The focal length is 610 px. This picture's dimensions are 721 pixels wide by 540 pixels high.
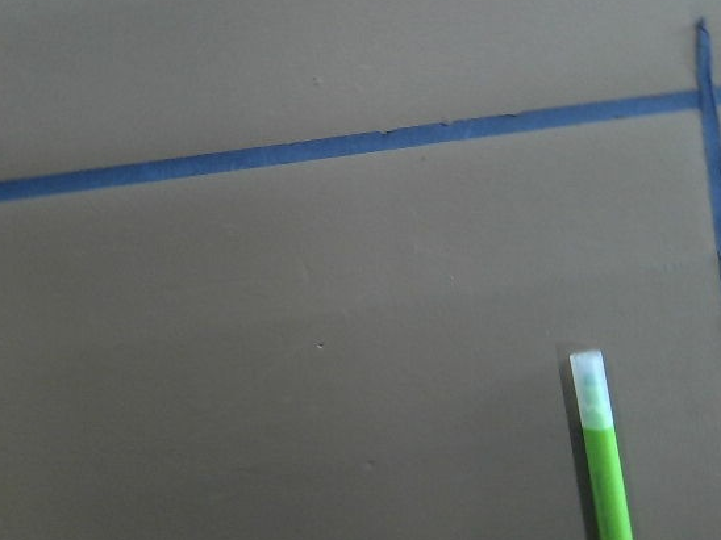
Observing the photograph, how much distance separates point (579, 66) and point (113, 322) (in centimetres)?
26.5

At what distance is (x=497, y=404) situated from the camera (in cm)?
31.2

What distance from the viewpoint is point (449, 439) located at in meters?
0.312

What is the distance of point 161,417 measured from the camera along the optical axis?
0.305 metres

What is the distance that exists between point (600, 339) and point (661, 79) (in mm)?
137

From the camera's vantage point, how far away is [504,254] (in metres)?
0.309

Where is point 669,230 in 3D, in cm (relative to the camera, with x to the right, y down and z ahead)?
(15.8, -2.0, 31.2)

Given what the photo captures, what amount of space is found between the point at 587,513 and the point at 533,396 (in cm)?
6.8

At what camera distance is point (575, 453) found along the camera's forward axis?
315 mm

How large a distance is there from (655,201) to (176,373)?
257 millimetres

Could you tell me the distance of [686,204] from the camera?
0.312 metres

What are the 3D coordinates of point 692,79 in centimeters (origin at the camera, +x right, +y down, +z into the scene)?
(17.0, -9.8, 30.9)

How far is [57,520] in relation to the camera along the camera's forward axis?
1.002ft

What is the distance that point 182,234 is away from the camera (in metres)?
0.302

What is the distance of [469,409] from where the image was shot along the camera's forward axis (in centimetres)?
31.2

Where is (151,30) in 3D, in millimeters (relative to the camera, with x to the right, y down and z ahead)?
(-101, -117, 296)

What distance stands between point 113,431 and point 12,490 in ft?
0.188

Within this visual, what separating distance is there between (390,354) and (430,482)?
69mm
